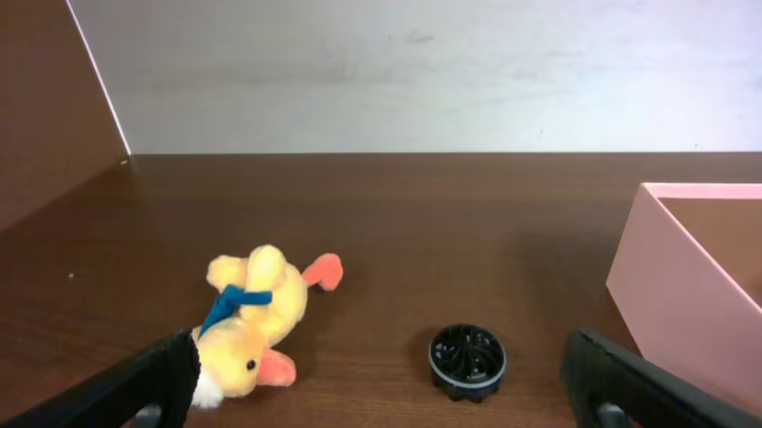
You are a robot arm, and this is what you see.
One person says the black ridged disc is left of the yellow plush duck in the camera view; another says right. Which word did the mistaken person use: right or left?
Left
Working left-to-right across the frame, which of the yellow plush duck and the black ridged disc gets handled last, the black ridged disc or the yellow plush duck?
The black ridged disc
